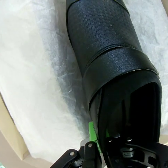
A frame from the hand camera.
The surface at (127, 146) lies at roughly 92mm from the camera.
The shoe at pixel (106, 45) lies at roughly 98mm from the camera.
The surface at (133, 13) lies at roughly 153mm from the camera.
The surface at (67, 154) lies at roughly 95mm from the camera.
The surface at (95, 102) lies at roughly 94mm from the camera.
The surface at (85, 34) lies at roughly 110mm from the camera.
